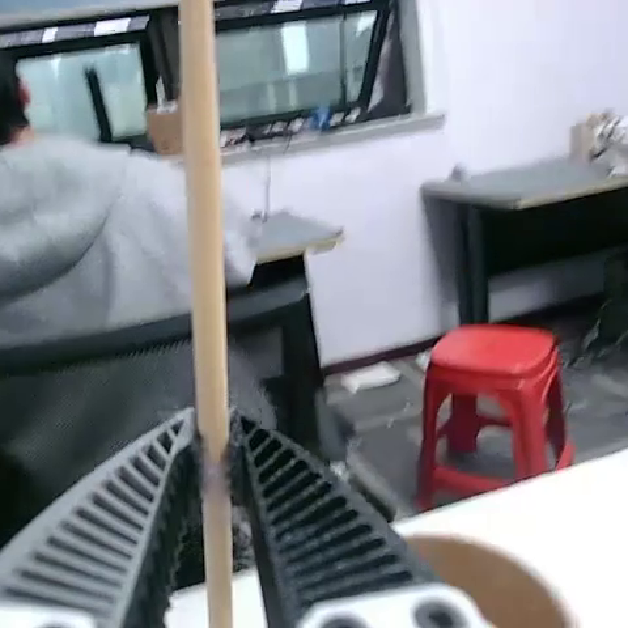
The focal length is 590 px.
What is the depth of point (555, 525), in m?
0.445
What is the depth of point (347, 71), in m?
2.277
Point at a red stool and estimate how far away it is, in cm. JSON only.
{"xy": [497, 394], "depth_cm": 133.5}
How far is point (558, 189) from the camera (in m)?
1.759
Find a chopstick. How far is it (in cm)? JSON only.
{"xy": [202, 198], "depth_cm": 10.9}
